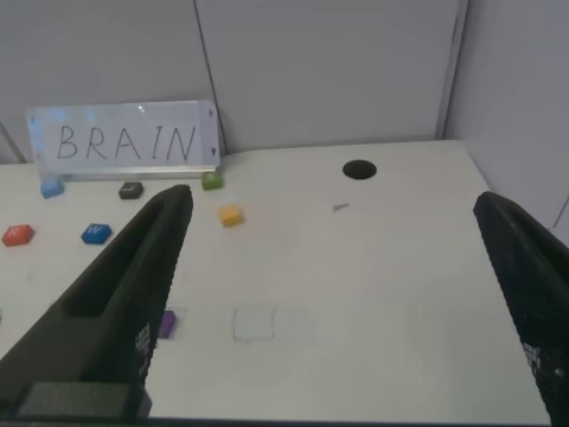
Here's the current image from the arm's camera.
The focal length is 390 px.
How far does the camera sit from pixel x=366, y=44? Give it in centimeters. 62.0 cm
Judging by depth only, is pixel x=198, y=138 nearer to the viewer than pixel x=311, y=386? No
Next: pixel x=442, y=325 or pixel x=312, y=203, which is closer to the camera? Pixel x=442, y=325
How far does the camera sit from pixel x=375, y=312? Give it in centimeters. 45.5 cm
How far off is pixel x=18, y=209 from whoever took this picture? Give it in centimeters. 67.7 cm
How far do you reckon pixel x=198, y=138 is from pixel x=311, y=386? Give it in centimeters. 45.4 cm
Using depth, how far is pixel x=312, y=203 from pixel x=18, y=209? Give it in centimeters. 50.4 cm
